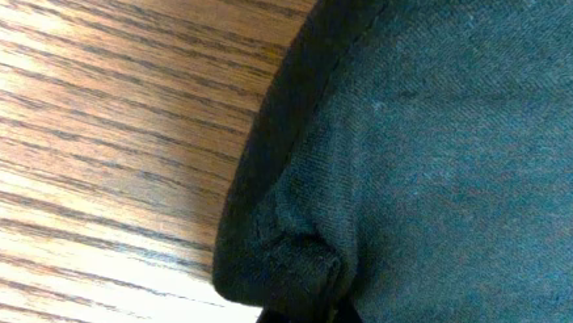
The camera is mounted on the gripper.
Input: At what distance from the camera does the surface at (464, 191) appear? Round it.
Output: Close to 8 cm.
Input: What's the straight distance from the surface at (464, 191) over to the surface at (441, 158)? Round it.
Output: I'd say 1 cm.
Input: Estimate the real-world distance between the surface at (481, 146) and the surface at (75, 172). Round it.
Output: The distance is about 8 cm.
Input: From the viewpoint of this shot, is the surface at (371, 114) under 10 cm away? True or false?
Output: True
Input: Camera-to-surface at (530, 15) range? Round it.
Output: It's 7 cm away.
